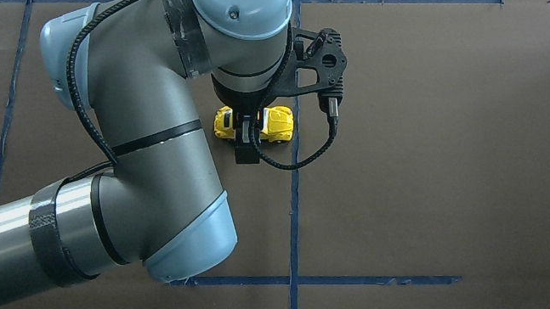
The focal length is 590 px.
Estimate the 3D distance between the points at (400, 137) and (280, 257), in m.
0.229
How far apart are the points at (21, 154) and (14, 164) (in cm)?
1.7
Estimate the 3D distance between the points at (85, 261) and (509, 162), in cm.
57.9
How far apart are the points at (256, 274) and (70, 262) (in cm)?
35.7
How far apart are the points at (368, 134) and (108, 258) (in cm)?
44.6
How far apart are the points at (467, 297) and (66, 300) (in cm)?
50.3
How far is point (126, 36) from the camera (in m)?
0.444
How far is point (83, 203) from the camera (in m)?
0.445
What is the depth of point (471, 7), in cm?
89.9
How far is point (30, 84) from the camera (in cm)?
85.1
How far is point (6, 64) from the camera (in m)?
0.858
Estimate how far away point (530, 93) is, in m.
0.851
